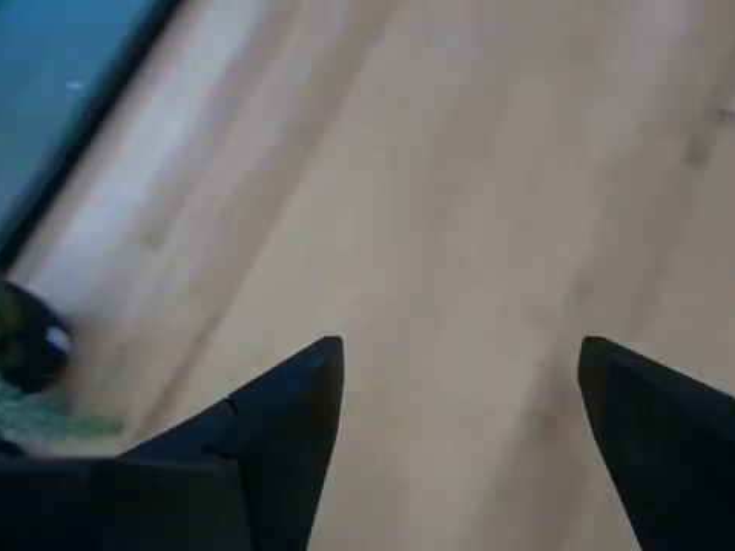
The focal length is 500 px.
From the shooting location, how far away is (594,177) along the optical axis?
13.26 inches

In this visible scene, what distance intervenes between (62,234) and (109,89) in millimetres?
154

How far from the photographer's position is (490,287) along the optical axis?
0.337 m

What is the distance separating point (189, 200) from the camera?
17.97 inches

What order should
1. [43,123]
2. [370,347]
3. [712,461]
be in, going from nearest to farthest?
1. [712,461]
2. [370,347]
3. [43,123]

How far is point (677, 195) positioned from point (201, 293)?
1.192 feet

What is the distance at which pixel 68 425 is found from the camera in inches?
16.23

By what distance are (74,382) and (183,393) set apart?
0.109 metres

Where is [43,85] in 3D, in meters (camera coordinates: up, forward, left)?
(0.778, 2.151, 1.315)

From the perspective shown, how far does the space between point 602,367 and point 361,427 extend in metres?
0.266

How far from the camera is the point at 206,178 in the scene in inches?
18.05

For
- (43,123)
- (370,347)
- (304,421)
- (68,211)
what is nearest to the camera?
(304,421)

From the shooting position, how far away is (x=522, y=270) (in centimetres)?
33.3

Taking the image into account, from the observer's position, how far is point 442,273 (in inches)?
13.88

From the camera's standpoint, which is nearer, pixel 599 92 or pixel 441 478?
pixel 441 478

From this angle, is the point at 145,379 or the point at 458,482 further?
the point at 145,379

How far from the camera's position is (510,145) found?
367 mm

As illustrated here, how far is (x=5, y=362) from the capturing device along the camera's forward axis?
376 mm

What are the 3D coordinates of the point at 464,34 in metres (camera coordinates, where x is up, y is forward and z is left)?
(0.205, 0.415, -0.083)

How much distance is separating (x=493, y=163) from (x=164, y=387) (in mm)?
306

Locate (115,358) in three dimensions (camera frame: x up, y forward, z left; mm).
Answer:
(-68, 426, 205)

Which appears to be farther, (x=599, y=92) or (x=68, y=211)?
(x=68, y=211)

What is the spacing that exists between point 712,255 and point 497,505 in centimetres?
19.0
